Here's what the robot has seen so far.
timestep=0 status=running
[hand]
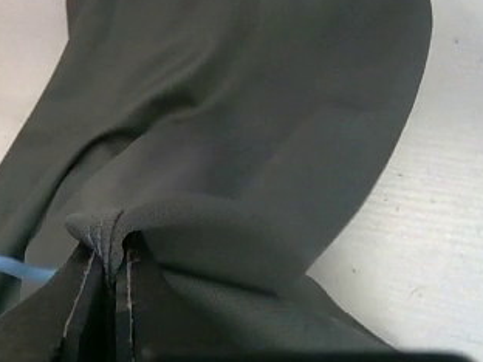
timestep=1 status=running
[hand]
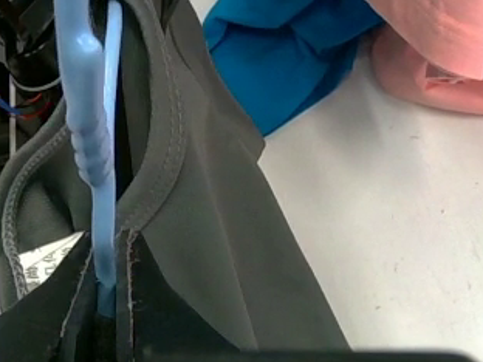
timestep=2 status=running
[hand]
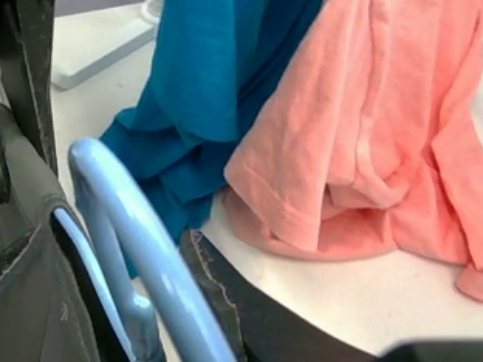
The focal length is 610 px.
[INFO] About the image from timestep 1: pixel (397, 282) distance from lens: 0.45m
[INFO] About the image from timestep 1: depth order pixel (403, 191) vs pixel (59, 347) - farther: pixel (403, 191)
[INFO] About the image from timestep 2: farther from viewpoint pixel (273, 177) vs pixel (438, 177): pixel (438, 177)
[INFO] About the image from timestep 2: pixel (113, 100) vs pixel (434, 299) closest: pixel (434, 299)
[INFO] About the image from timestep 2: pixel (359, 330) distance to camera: 0.58m
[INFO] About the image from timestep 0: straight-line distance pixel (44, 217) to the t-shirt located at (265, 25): 0.16m
